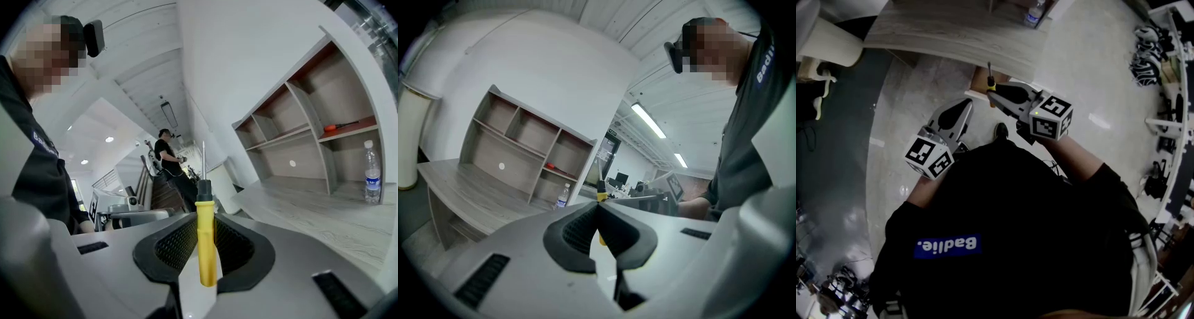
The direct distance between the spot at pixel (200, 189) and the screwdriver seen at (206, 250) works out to 2.7 inches.
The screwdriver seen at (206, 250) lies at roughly 3.6 inches from the camera.
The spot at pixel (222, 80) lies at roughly 32.8 inches from the camera.
